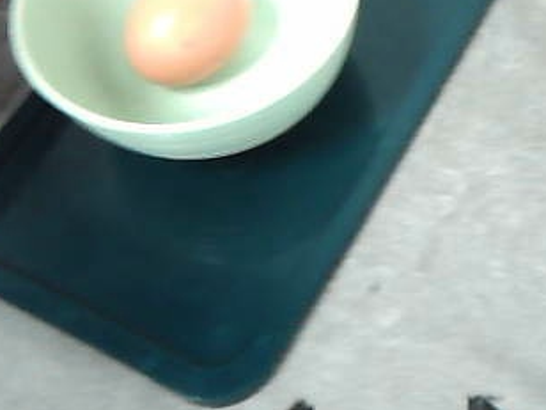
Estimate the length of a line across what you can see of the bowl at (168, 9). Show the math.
Physical span ≈ 13.0 cm
Endpoints: (9, 9), (357, 9)
Span in the image = 357 - 9 = 348 px
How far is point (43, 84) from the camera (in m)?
0.288
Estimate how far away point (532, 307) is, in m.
0.311
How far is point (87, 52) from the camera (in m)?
0.331
